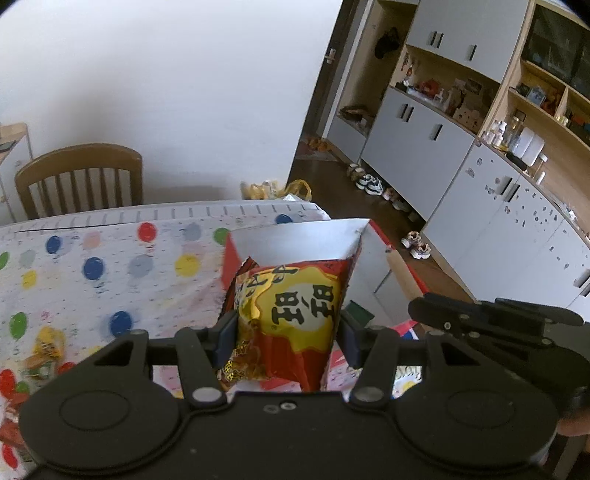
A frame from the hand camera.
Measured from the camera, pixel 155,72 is 78.0cm away.
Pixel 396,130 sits 206.4cm from the camera.
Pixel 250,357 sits 13.0cm from the camera.
